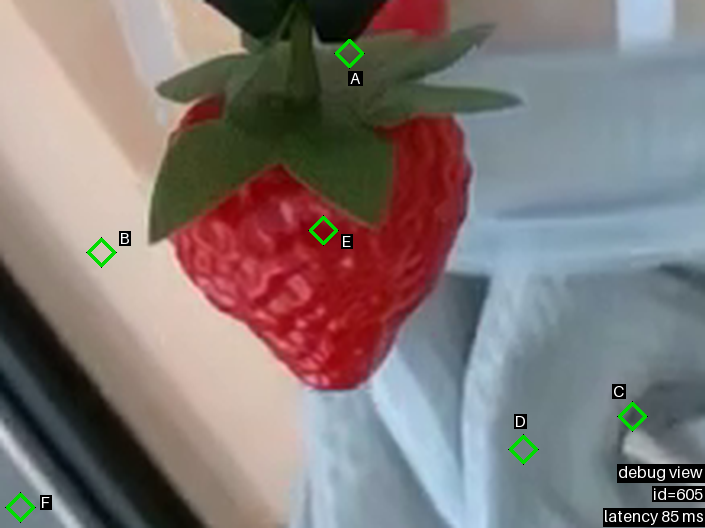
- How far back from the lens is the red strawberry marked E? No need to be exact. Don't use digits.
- Four inches
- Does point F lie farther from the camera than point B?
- Yes
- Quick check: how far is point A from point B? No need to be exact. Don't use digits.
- Eight inches
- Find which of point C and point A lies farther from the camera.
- Point C
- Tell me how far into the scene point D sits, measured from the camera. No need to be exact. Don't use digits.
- Nine inches
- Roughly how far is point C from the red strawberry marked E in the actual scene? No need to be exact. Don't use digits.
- Six inches
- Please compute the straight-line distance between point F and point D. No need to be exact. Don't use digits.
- Fifty-five inches
